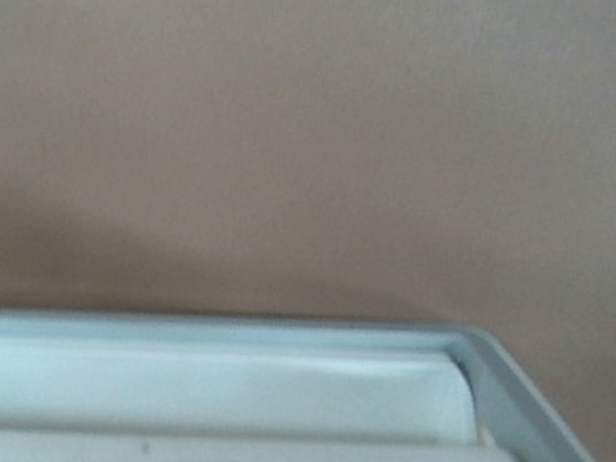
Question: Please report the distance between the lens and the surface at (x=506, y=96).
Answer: 289 millimeters

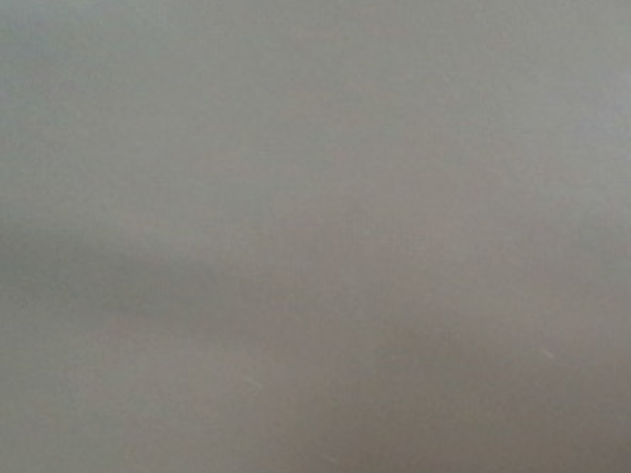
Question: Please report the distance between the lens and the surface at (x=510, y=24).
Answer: 342 millimeters

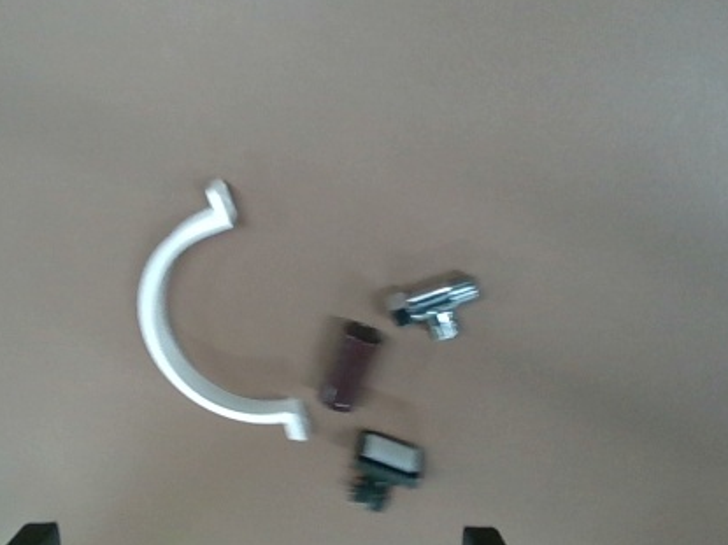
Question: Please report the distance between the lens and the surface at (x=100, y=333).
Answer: 513 millimeters

